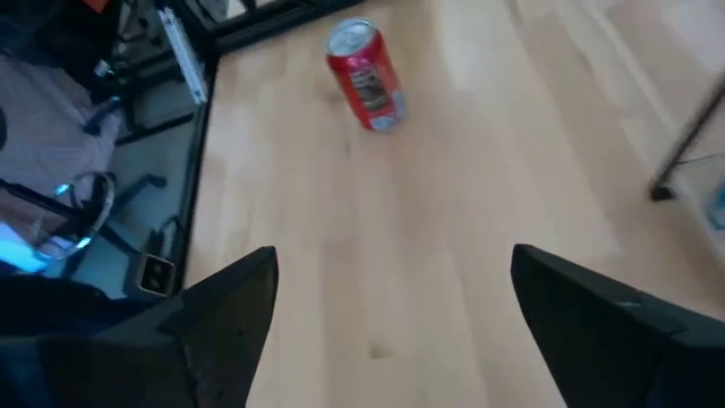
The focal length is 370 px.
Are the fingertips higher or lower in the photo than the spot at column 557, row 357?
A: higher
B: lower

A: higher

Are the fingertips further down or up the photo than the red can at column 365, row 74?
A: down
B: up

A: down

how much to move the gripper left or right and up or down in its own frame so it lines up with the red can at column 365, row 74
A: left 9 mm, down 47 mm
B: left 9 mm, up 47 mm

B: left 9 mm, up 47 mm

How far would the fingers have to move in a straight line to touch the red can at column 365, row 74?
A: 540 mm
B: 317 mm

B: 317 mm

